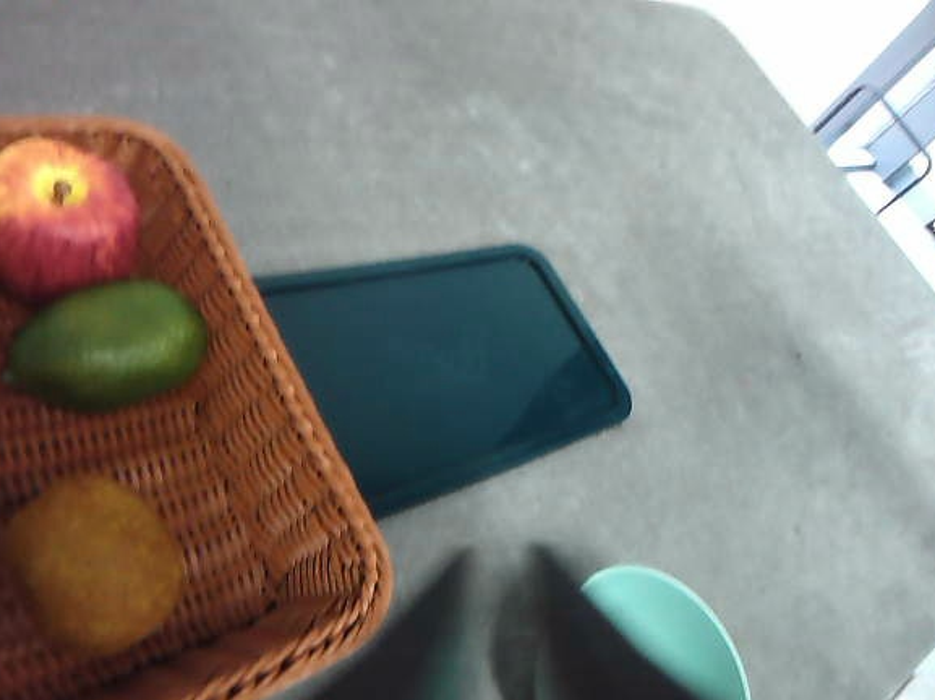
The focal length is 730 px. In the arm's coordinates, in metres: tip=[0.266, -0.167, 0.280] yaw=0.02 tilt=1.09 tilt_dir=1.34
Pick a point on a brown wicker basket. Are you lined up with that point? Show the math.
Brown wicker basket: at (230, 454)
Going straight down, the gripper lands: below the picture
Gap right in the picture ≈ -0.043 m
Gap up in the picture ≈ 0.148 m
Picture right, in the arm's axes = (cos(yaw), sin(yaw)) = (cos(0.02), sin(0.02)) = (1.000, 0.020)
Picture up, in the arm's axes = (-sin(yaw), cos(yaw)) = (-0.020, 1.000)
Move = gap right · picture right + gap up · picture up = -0.043 · (1.000, 0.020) + 0.148 · (-0.020, 1.000) = (-0.046, 0.147) m
Goal = tip + move = (0.266, -0.167) + (-0.046, 0.147) = (0.220, -0.020) m
Distance to move = √((-0.046)² + 0.147²) = 0.154 m
Lined up (within 0.02 m)? 0.154 ≥ 0.02, so no
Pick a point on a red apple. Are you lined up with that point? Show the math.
Red apple: at (59, 214)
Going straight down, the gripper lands: below the picture
Gap right in the picture ≈ -0.138 m
Gap up in the picture ≈ 0.207 m
Picture right, in the arm's axes = (cos(yaw), sin(yaw)) = (cos(0.02), sin(0.02)) = (1.000, 0.020)
Picture up, in the arm's axes = (-sin(yaw), cos(yaw)) = (-0.020, 1.000)
Move = gap right · picture right + gap up · picture up = -0.138 · (1.000, 0.020) + 0.207 · (-0.020, 1.000) = (-0.142, 0.204) m
Goal = tip + move = (0.266, -0.167) + (-0.142, 0.204) = (0.124, 0.037) m
Distance to move = √((-0.142)² + 0.204²) = 0.249 m
Lined up (within 0.02 m)? 0.249 ≥ 0.02, so no
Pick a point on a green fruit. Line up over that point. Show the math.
Green fruit: at (115, 344)
Going straight down, the gripper lands: below the picture
Gap right in the picture ≈ -0.102 m
Gap up in the picture ≈ 0.164 m
Picture right, in the arm's axes = (cos(yaw), sin(yaw)) = (cos(0.02), sin(0.02)) = (1.000, 0.020)
Picture up, in the arm's axes = (-sin(yaw), cos(yaw)) = (-0.020, 1.000)
Move = gap right · picture right + gap up · picture up = -0.102 · (1.000, 0.020) + 0.164 · (-0.020, 1.000) = (-0.105, 0.162) m
Goal = tip + move = (0.266, -0.167) + (-0.105, 0.162) = (0.161, -0.005) m
Distance to move = √((-0.105)² + 0.162²) = 0.193 m
Lined up before the move (within 0.02 m)? 0.193 ≥ 0.02, so no
